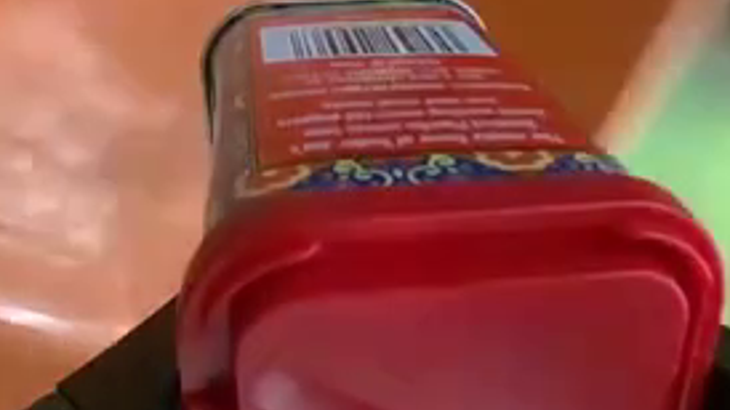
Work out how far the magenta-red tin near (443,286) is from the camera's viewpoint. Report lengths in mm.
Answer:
That's 66 mm.
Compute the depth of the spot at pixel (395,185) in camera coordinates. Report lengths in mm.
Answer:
The depth is 71 mm.
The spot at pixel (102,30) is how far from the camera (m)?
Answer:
It's 0.209 m away.
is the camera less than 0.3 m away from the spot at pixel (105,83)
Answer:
yes
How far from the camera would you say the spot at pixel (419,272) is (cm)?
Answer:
About 6.6 cm from the camera.
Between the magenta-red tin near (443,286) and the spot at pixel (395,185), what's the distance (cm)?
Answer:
Just about 1.0 cm.
